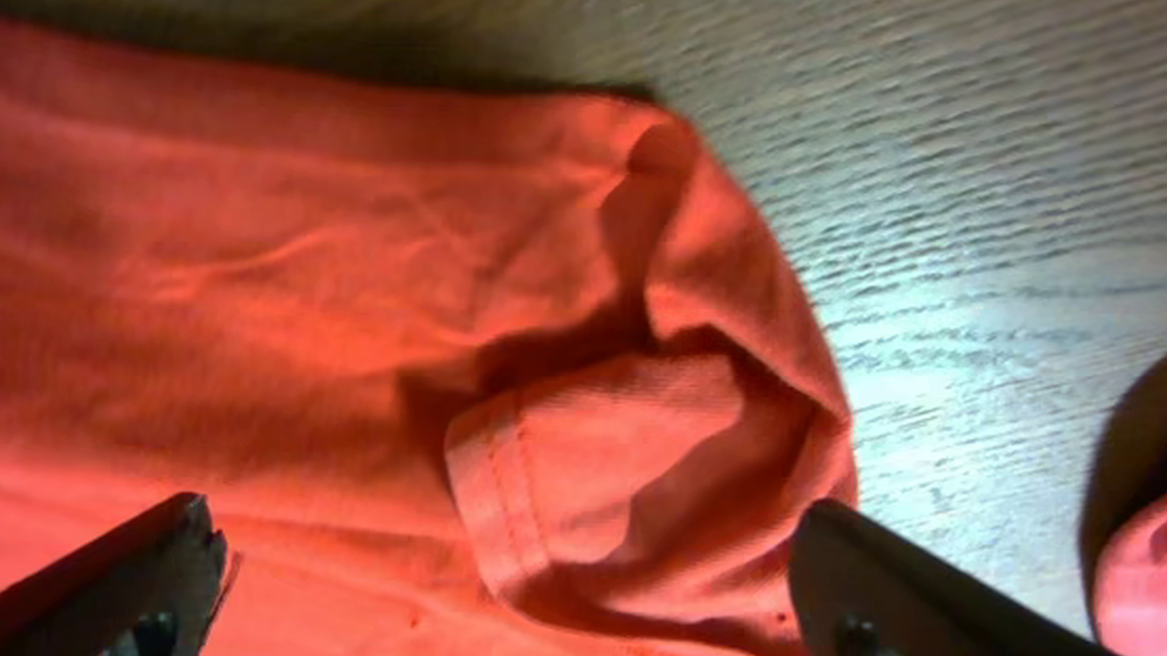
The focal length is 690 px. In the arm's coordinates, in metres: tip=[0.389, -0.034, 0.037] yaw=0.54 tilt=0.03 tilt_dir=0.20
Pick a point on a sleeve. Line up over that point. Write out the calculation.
Sleeve: at (642, 469)
Where the gripper would land: (498, 383)
Offset right in the image ≈ 0.028 m
Offset up in the image ≈ -0.017 m
Image right, in the arm's axes = (cos(yaw), sin(yaw)) = (cos(0.54), sin(0.54)) = (0.858, 0.514)
Image up, in the arm's axes = (-sin(yaw), cos(yaw)) = (-0.514, 0.858)
Move = offset right * image right + offset up * image up = 0.028 * (0.858, 0.514) + (-0.017) * (-0.514, 0.858) = (0.033, 0.000) m
Goal = tip + move = (0.389, -0.034) + (0.033, 0.000) = (0.422, -0.034) m
Length of the move = sqrt(0.033^2 + 0.000^2) = 0.033 m
Lined up before moving (within 0.02 m)? 0.033 >= 0.02, so no
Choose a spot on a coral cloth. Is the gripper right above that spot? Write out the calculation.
Coral cloth: at (408, 316)
Where the gripper would land: (498, 383)
Offset right in the image ≈ -0.016 m
Offset up in the image ≈ 0.011 m
Image right, in the arm's axes = (cos(yaw), sin(yaw)) = (cos(0.54), sin(0.54)) = (0.858, 0.514)
Image up, in the arm's axes = (-sin(yaw), cos(yaw)) = (-0.514, 0.858)
Move = offset right * image right + offset up * image up = -0.016 * (0.858, 0.514) + 0.011 * (-0.514, 0.858) = (-0.019, 0.001) m
Goal = tip + move = (0.389, -0.034) + (-0.019, 0.001) = (0.370, -0.033) m
Length of the move = sqrt((-0.019)^2 + 0.001^2) = 0.019 m
Lined up (within 0.02 m)? 0.019 < 0.02, so yes
